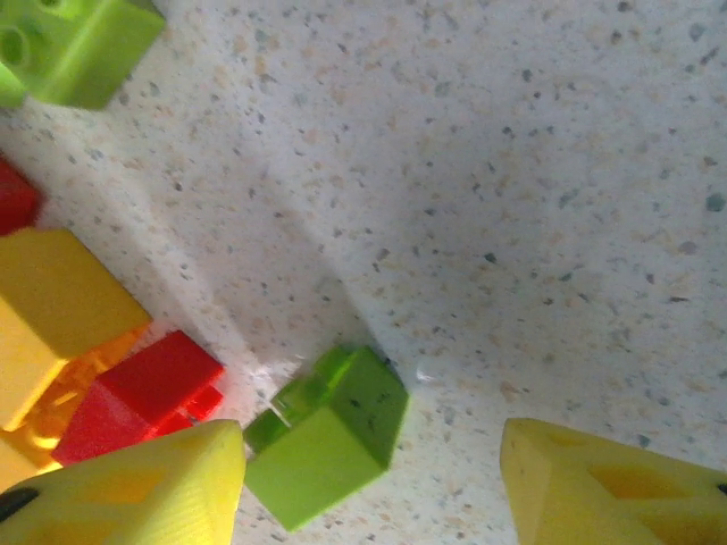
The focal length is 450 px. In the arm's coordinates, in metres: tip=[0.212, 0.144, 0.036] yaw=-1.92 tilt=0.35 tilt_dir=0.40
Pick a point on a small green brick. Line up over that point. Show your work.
Small green brick: pixel (329, 443)
Where the gripper would land: (375, 433)
Error right in the picture ~ -0.010 m
Error up in the picture ~ -0.002 m
Picture right, in the arm's axes = (cos(yaw), sin(yaw)) = (cos(-1.92), sin(-1.92)) = (-0.342, -0.940)
Picture up, in the arm's axes = (-sin(yaw), cos(yaw)) = (0.940, -0.342)
Move = error right * picture right + error up * picture up = -0.010 * (-0.342, -0.940) + (-0.002) * (0.940, -0.342) = (0.002, 0.010) m
New position = tip + move = (0.212, 0.144) + (0.002, 0.010) = (0.214, 0.154) m
Distance to move = sqrt(0.002**2 + 0.010**2) = 0.010 m
Lined up before the move (within 0.02 m)? 0.010 < 0.02, so yes
